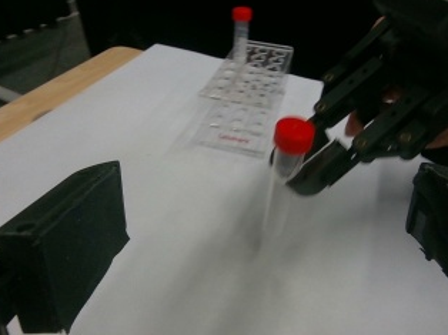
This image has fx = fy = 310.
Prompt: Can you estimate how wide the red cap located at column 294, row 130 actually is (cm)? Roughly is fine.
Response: 2

